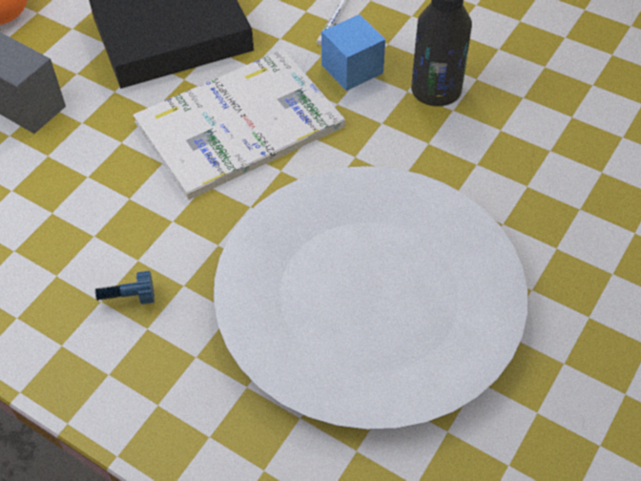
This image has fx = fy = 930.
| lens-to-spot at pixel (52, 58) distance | 101 cm |
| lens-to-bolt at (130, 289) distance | 81 cm |
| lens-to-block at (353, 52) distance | 94 cm |
